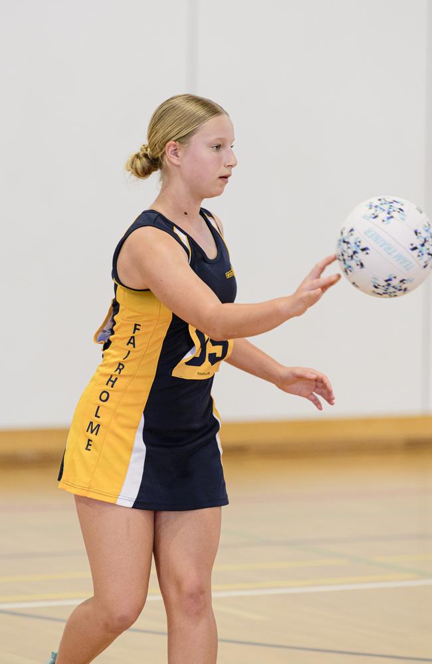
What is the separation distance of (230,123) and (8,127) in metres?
9.63

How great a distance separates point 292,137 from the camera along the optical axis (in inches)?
682

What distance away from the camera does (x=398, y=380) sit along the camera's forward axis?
18203 millimetres

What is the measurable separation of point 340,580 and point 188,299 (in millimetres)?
4510

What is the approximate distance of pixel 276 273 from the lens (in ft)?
56.4

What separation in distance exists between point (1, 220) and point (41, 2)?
56.1 inches

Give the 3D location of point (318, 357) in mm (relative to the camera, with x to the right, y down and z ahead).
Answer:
(728, 183, 17625)

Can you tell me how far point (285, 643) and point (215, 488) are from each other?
6.32ft

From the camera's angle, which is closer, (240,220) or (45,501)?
(45,501)

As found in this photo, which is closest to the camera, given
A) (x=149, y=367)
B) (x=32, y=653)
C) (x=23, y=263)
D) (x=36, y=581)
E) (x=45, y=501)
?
(x=149, y=367)

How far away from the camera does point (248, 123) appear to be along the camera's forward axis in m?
17.0

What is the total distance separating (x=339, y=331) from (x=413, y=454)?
40.9 inches

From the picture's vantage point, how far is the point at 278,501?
44.7 ft

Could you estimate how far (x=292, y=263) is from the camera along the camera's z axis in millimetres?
17297

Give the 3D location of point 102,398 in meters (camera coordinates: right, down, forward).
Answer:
(-0.28, 0.16, 6.07)

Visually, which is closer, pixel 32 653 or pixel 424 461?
pixel 32 653

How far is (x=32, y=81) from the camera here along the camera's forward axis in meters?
15.8

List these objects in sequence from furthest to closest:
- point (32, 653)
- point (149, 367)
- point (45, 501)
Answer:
point (45, 501)
point (32, 653)
point (149, 367)

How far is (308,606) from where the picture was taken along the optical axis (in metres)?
8.92

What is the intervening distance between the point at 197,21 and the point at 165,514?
36.1ft

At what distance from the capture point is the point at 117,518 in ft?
19.4

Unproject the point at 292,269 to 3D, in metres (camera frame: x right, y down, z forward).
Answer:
(0.53, -0.44, 17.28)
